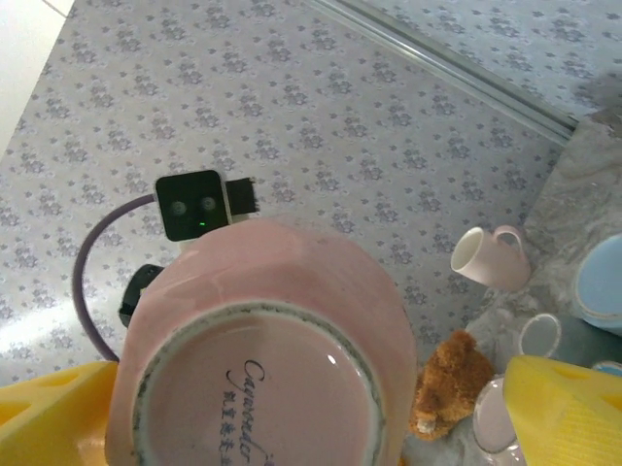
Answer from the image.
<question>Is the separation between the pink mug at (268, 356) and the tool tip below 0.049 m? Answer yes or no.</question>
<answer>yes</answer>
